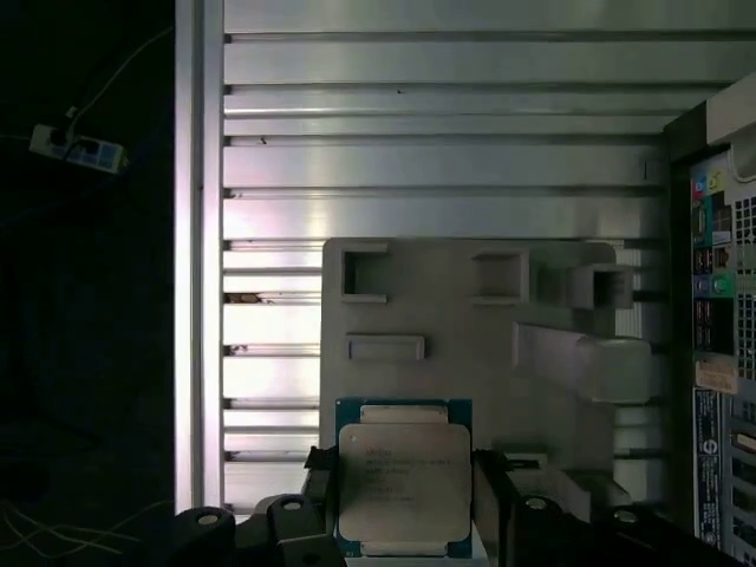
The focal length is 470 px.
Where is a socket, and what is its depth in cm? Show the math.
Position in the image: (96, 154)
Edges: (31, 137), (126, 162)
Size in the image = sqrt((126 - 31)**2 + (162 - 137)**2) = 98 px
Physical size ~ 24.1 cm
Distance from the camera = focal length * physical size / size in the image = 470 * 24.1 / 98 = 115.6 cm
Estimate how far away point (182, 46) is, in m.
0.351
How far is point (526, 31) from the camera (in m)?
0.352
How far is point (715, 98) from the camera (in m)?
0.287
